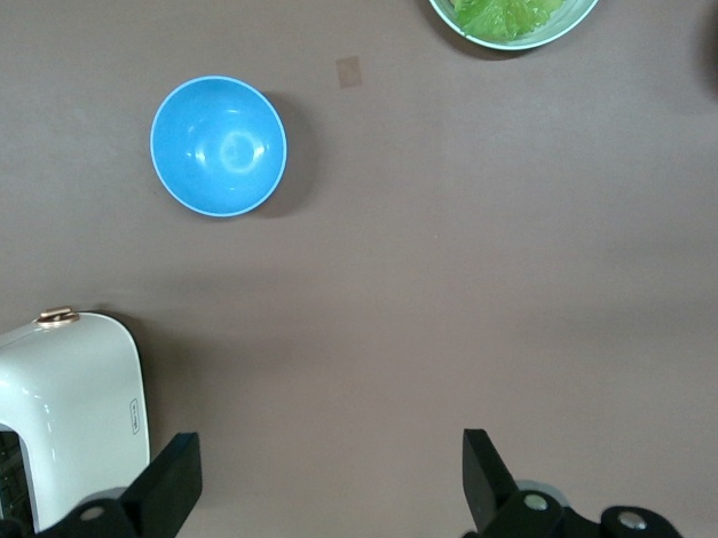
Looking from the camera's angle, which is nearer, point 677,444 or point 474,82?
point 474,82

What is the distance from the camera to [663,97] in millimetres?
475

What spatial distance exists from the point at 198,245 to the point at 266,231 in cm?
8.0

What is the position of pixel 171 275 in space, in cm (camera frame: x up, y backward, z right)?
(-0.7, -51.6, -21.8)

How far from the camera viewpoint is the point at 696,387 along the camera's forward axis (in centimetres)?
53.4

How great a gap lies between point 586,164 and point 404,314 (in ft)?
0.863

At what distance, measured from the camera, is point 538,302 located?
0.516 meters

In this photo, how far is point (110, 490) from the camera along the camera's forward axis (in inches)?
17.53

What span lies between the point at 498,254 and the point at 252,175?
0.289 m

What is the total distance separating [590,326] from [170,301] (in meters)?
0.497

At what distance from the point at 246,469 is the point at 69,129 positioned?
0.451 meters

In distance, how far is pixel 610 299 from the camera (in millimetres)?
515

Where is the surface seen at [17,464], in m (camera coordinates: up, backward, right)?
(-0.183, -0.414, -0.320)

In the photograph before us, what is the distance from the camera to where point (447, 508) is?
56.7 centimetres

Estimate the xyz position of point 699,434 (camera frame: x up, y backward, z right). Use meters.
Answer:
(-0.207, -0.545, 0.424)

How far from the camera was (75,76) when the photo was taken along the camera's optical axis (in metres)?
0.477

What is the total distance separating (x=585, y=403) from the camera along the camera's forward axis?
0.539 meters

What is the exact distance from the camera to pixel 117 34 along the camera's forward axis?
1.540 feet

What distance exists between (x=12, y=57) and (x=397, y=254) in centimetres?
46.5

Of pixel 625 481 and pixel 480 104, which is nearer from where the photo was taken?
pixel 480 104

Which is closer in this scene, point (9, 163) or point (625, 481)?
point (9, 163)
